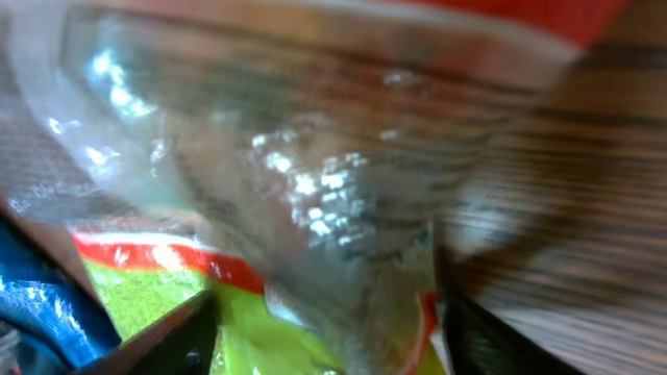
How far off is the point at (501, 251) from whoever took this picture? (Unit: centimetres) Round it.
Roughly 8 centimetres from the viewpoint.
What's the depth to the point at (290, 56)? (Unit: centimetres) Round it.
Roughly 7 centimetres.
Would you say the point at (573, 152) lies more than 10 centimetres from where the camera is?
No.
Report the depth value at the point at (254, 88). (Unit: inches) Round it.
It's 3 inches away.
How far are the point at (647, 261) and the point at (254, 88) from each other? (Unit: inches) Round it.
I get 4 inches.
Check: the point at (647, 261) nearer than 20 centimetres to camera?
Yes.
